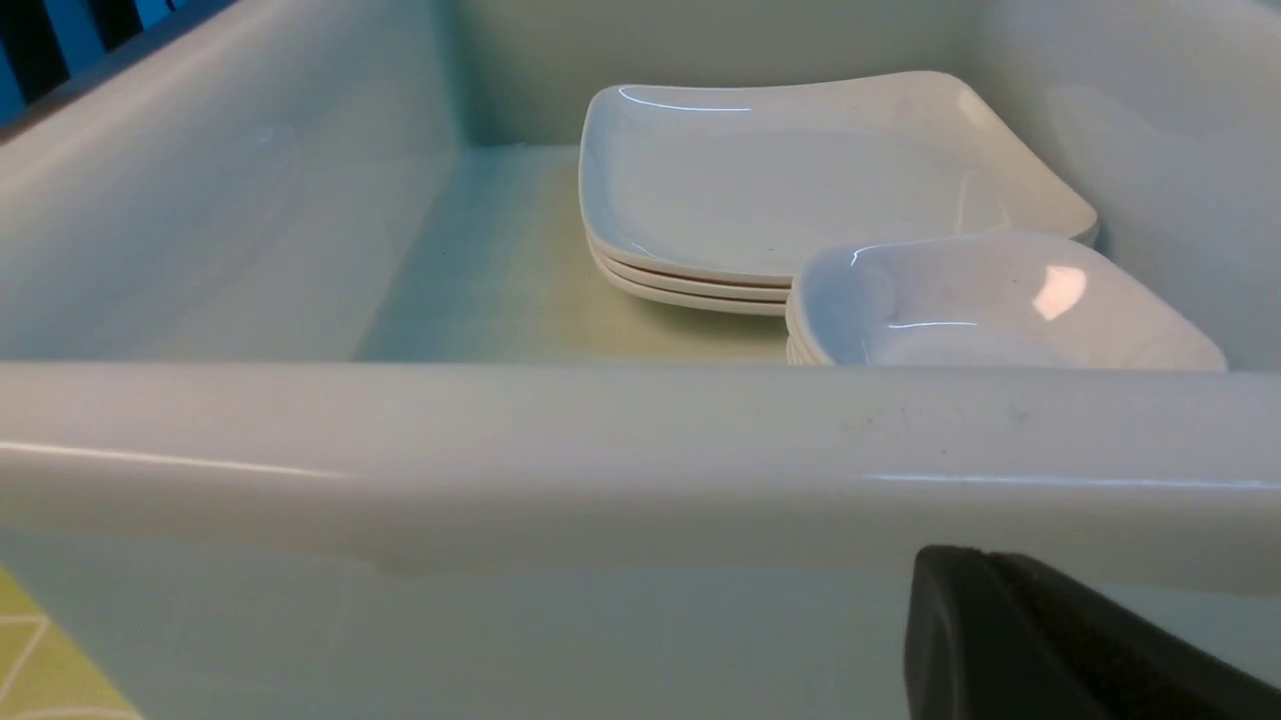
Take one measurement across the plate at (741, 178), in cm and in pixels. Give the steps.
Physical size ≈ 23.3 cm
Opposite edges: (580, 191), (1048, 169)
Size in the image = √((1048 − 580)² + (191 − 169)²) = 469 px
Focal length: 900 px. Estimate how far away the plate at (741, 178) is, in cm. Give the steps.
Distance from the camera = focal length × physical size ÷ size in the image = 900 × 23.3 ÷ 469 = 44.7 cm
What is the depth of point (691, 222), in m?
0.446
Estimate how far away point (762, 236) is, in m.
0.436
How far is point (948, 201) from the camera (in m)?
0.462
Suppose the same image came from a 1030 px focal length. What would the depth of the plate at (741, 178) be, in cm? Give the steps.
Distance from the camera = focal length × physical size ÷ size in the image = 1030 × 23.3 ÷ 469 = 51.2 cm
